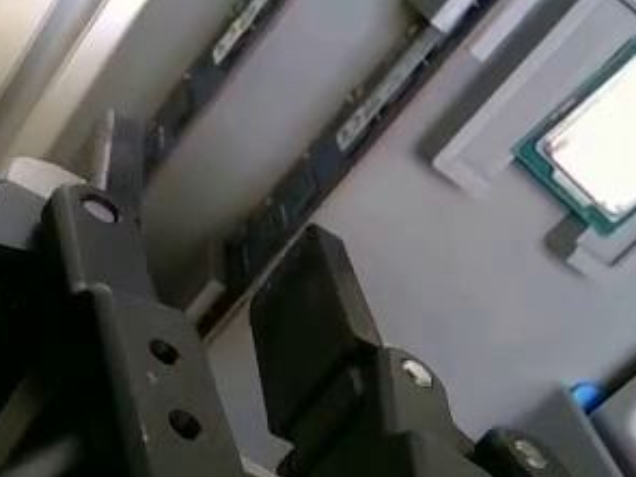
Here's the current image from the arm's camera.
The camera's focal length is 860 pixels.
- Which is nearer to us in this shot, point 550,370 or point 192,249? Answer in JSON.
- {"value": "point 192,249"}
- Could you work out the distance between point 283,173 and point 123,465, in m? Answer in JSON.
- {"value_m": 0.148}
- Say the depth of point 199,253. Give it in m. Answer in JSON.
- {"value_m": 0.222}
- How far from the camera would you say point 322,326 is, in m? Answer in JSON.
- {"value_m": 0.138}
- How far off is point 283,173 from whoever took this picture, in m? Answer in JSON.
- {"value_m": 0.215}
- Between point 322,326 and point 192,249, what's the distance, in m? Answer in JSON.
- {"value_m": 0.091}
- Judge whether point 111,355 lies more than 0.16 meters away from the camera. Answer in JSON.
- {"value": false}
